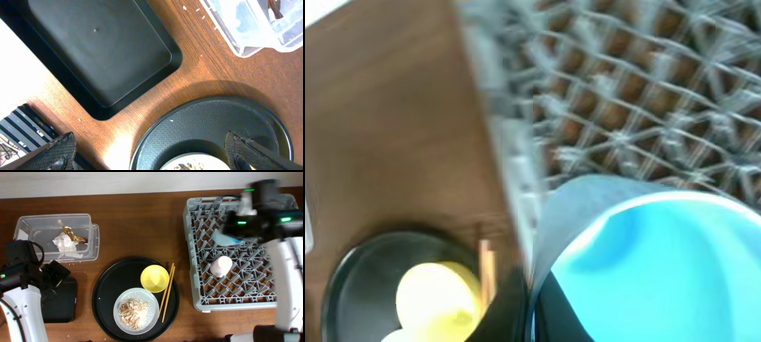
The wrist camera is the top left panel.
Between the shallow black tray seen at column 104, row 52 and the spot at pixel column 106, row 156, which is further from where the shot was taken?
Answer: the spot at pixel column 106, row 156
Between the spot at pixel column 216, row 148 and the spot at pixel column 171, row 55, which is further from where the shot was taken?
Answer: the spot at pixel column 216, row 148
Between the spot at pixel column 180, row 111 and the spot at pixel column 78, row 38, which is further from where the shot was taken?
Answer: the spot at pixel column 180, row 111
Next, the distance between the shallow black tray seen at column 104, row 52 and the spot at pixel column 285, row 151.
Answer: around 17.6 in
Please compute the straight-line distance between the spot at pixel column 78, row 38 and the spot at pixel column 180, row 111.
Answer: around 9.4 in
